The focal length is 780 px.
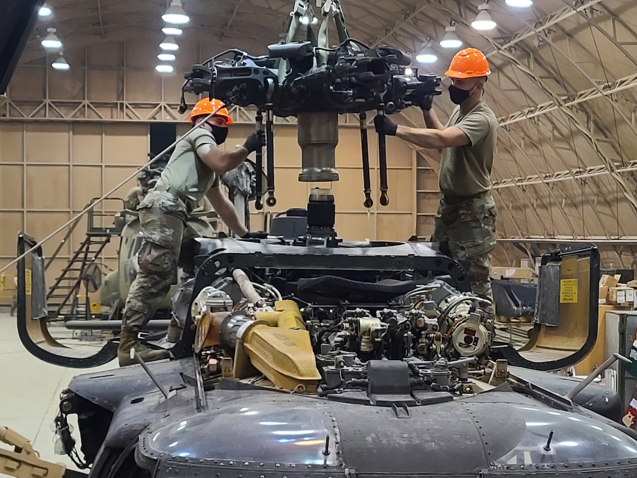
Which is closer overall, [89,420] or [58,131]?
[89,420]

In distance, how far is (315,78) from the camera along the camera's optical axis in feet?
16.9

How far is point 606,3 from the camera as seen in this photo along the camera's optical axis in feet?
45.8

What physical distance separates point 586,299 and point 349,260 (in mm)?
1628

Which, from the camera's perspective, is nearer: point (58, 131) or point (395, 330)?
point (395, 330)

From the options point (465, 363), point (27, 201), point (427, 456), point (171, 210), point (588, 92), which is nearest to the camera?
point (427, 456)

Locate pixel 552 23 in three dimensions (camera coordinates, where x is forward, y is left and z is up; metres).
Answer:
(15.59, -4.71, 4.33)

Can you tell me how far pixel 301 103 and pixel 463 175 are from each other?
1.41 metres

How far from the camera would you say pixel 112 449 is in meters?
3.57

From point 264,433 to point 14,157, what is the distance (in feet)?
79.9

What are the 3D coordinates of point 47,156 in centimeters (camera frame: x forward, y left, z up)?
(2519, 879, 269)

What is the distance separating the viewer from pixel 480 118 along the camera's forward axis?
5758 millimetres

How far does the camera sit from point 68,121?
82.7 feet

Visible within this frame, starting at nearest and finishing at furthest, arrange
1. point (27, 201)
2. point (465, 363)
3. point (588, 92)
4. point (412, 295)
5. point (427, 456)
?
point (427, 456) → point (465, 363) → point (412, 295) → point (588, 92) → point (27, 201)

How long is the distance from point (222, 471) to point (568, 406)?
175cm

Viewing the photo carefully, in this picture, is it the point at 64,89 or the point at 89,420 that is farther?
the point at 64,89

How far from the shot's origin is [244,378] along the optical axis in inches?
155

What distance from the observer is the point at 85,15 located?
22609mm

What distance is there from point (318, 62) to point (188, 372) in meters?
2.29

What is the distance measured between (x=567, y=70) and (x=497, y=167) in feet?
21.6

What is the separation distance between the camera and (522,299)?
1436cm

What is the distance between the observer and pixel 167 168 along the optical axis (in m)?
6.81

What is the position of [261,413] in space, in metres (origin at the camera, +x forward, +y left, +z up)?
(3.19, 0.23, -0.72)
